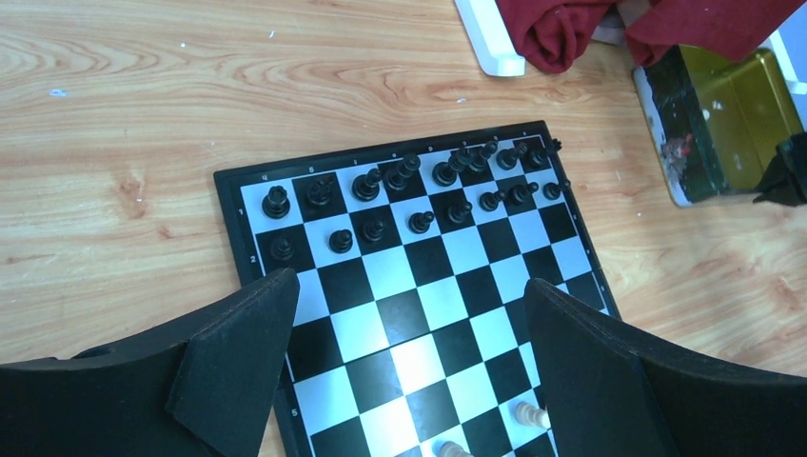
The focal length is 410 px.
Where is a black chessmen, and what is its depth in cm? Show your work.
Location: (276, 205)
Edge pixels: (275, 186), (275, 218)
Apparent size = 218 - 186 = 32 px
Physical size ≈ 2.1 cm
Depth = focal length × physical size / apparent size = 410 × 2.1 / 32 = 26.9 cm
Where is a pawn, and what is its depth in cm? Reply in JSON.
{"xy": [530, 416], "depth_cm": 29.1}
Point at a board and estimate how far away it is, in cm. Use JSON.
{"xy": [410, 375], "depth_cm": 27.1}
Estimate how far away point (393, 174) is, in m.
0.299
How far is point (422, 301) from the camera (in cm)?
28.7
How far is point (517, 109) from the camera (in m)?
0.386
